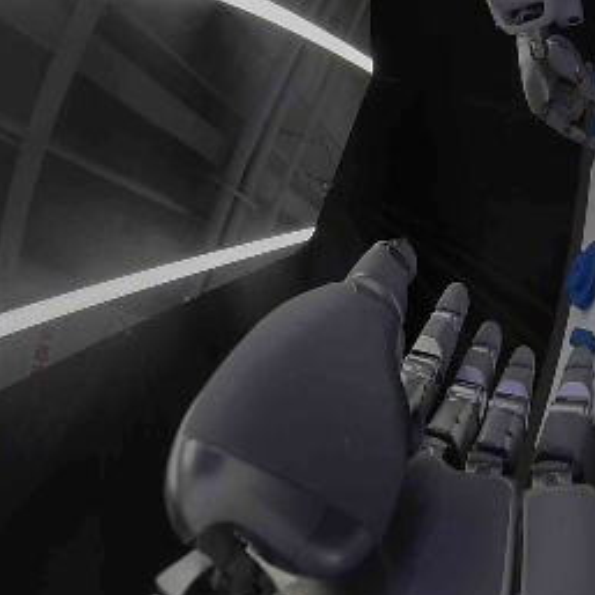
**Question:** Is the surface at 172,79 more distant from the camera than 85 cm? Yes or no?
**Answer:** yes

